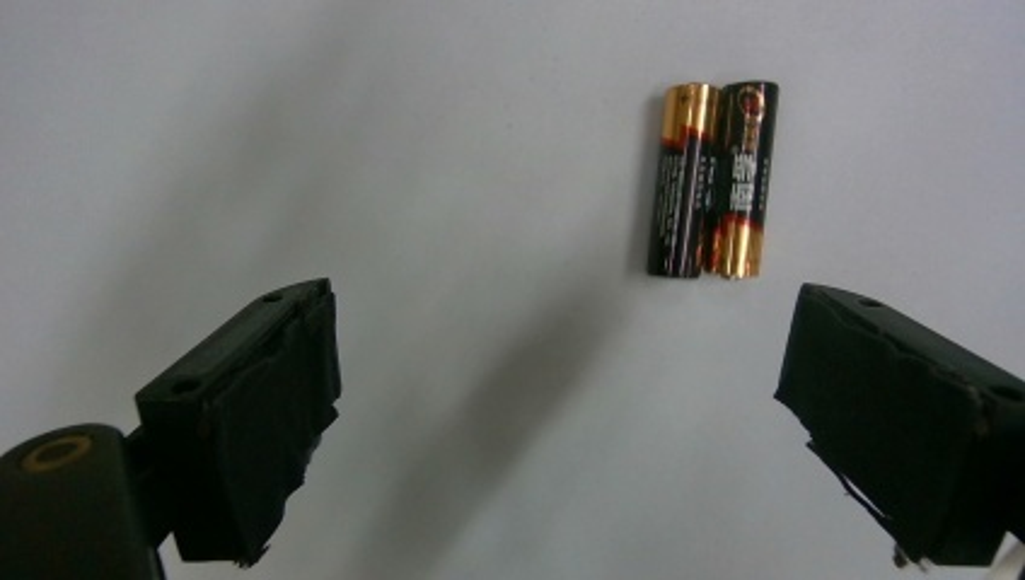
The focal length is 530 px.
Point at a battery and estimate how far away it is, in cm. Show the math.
Position in the image: (692, 100)
Edges: (674, 277), (694, 83)
Size in pixels = sqrt((694 - 674)**2 + (277 - 83)**2) = 195 px
True size ~ 5.0 cm
Distance from the camera = focal length * true size / size in pixels = 530 * 5.0 / 195 = 13.6 cm
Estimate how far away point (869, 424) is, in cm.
7.5
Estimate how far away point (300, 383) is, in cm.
8.2
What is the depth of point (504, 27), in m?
0.139
